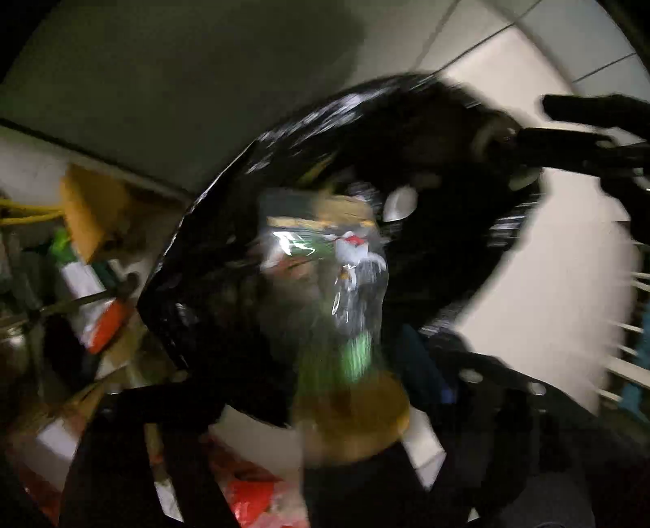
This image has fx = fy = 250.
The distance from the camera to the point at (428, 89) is 8.4 inches.
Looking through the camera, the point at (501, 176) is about 9.5 inches away.
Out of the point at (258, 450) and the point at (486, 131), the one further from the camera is the point at (258, 450).
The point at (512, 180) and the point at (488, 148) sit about 1.9 inches from each other.
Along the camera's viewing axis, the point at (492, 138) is 8.8 inches out.
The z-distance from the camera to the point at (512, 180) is 9.1 inches.
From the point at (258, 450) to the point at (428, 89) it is 36.6 inches.
